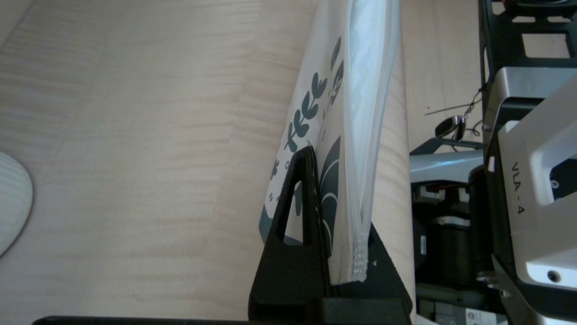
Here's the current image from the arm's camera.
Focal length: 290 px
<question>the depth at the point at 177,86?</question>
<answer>235 millimeters, roughly.</answer>
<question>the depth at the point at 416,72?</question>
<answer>1191 millimeters, roughly.</answer>
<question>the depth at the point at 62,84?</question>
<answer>245 millimeters, roughly.</answer>
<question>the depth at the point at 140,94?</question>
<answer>235 millimeters, roughly.</answer>
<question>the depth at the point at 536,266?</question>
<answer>305 millimeters, roughly.</answer>
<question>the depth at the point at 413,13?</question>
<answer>1319 millimeters, roughly.</answer>
